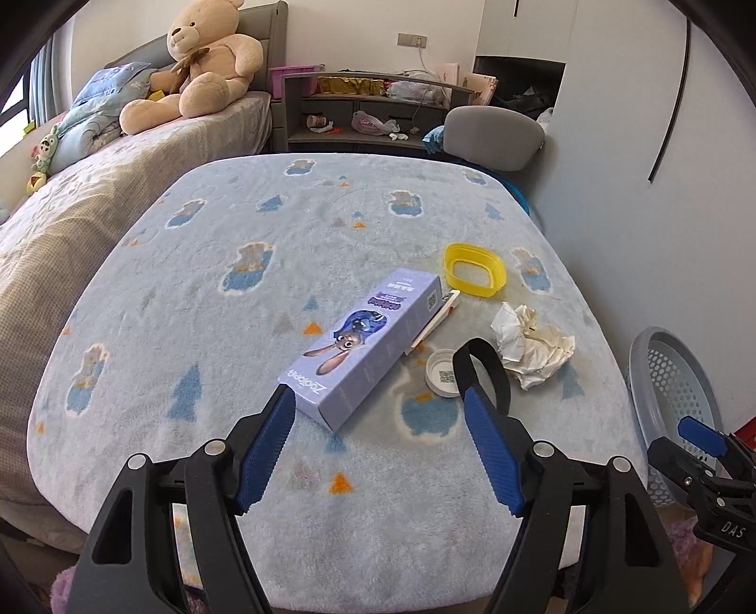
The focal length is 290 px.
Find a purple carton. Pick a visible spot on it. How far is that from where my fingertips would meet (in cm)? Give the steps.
Where the fingertips would meet: at (379, 398), depth ≈ 13.1 cm
Purple carton: at (364, 345), depth ≈ 19.1 cm
Forward = object depth - fingertip depth = 19.1 - 13.1 = 6.0 cm
Right of the fingertips ≈ -1.0 cm
Down from the fingertips ≈ -2.0 cm
Total distance = sqrt(forward^2 + right^2 + down^2) = sqrt(6.0^2 + (-1.0)^2 + (-2.0)^2) = 6.4 cm
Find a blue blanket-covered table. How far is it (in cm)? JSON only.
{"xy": [199, 293], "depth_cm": 26.1}
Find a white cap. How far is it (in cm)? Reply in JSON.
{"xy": [444, 378], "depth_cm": 22.7}
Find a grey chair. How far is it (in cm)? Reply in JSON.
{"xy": [492, 137], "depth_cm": 73.3}
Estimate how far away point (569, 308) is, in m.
0.30
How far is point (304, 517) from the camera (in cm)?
15.1
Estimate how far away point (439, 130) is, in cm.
83.5
